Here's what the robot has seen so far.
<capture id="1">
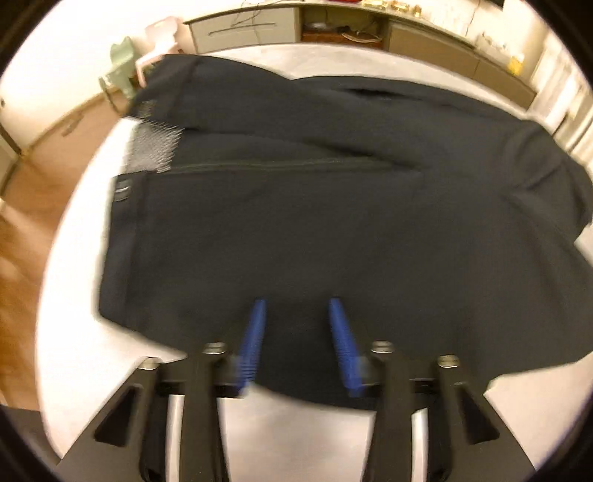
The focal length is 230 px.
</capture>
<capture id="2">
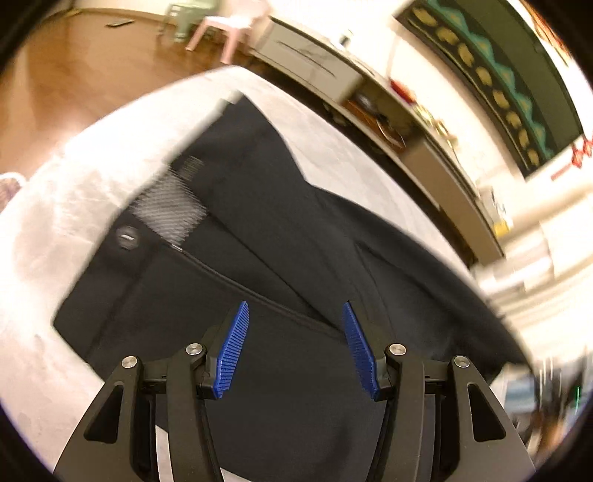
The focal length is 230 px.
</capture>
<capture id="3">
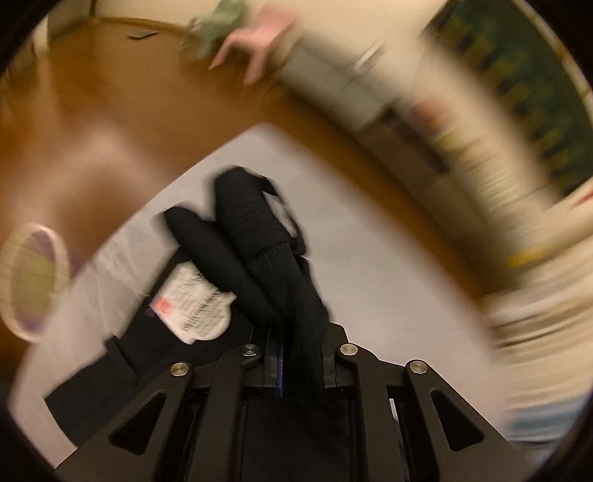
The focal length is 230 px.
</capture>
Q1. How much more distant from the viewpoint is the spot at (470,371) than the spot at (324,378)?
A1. 265mm

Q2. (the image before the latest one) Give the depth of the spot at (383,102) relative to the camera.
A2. 1211mm

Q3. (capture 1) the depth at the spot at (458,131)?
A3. 167mm

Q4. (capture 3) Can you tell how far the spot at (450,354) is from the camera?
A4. 322mm

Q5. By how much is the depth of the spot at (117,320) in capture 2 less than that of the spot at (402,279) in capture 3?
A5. 204mm

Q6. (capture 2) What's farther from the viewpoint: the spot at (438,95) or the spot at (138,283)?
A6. the spot at (438,95)

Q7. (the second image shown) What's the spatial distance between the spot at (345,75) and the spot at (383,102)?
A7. 367mm

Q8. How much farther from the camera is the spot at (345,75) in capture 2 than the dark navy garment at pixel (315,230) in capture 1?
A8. 850mm

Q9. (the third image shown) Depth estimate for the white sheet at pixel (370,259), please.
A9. 326mm

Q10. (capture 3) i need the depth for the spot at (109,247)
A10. 201mm

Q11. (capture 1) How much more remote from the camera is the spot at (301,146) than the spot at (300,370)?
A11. 27mm

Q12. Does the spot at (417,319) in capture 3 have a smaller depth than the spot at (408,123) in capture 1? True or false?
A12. false

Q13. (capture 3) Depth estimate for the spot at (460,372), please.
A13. 319mm

